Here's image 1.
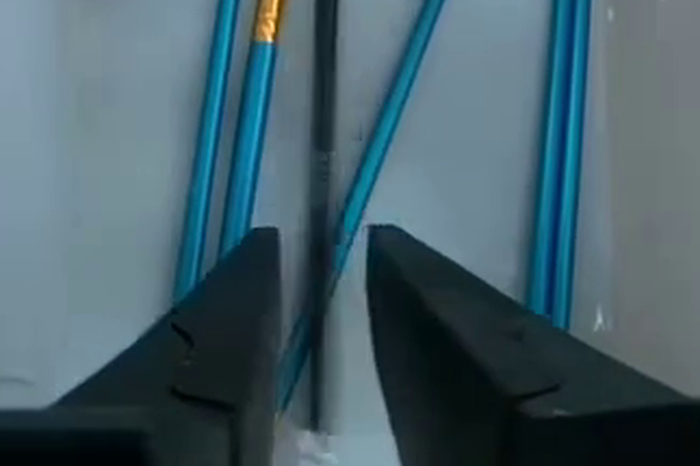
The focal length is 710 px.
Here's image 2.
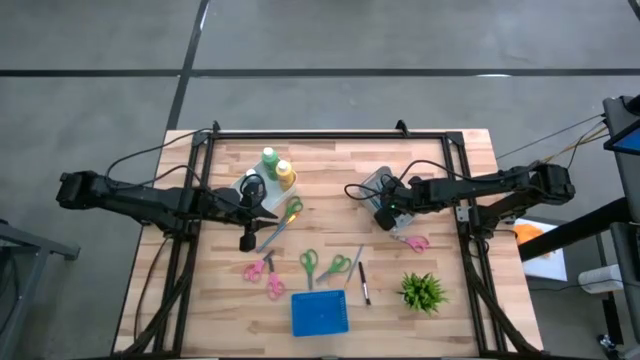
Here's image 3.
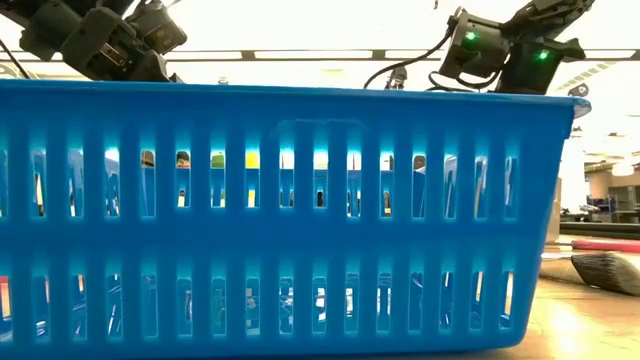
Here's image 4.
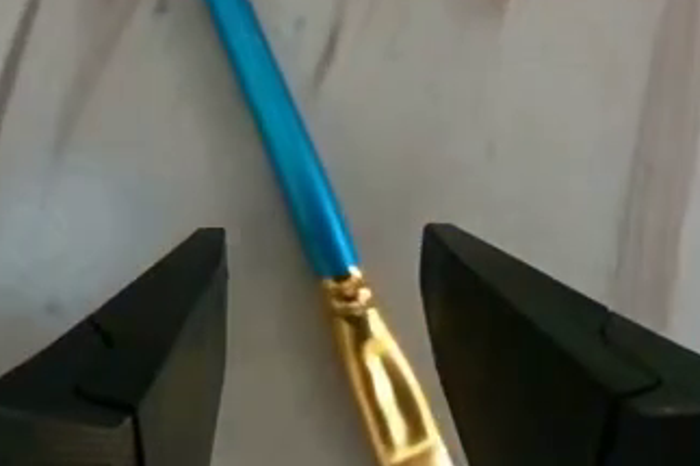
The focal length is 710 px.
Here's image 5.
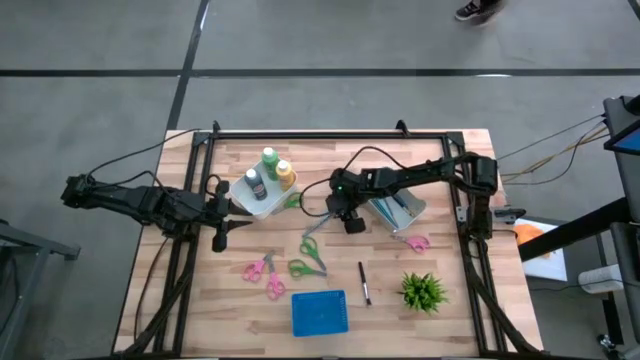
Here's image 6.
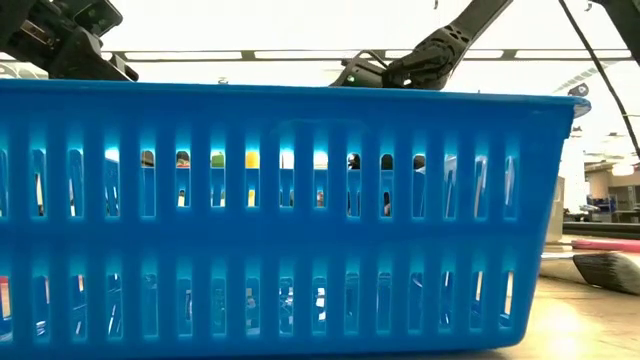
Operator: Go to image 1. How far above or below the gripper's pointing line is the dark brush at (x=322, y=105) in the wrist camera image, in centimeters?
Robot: Target offset 0.7 cm up.
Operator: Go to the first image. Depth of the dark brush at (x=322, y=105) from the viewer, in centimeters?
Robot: I'd say 16.6 cm.
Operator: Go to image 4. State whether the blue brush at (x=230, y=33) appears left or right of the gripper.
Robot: Looks like left.
